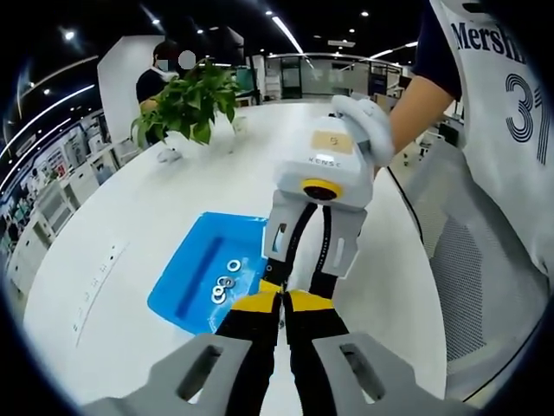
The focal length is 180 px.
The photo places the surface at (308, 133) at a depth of 0.110 m.
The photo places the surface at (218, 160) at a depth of 0.554 m.
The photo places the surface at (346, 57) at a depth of 4.146 m.
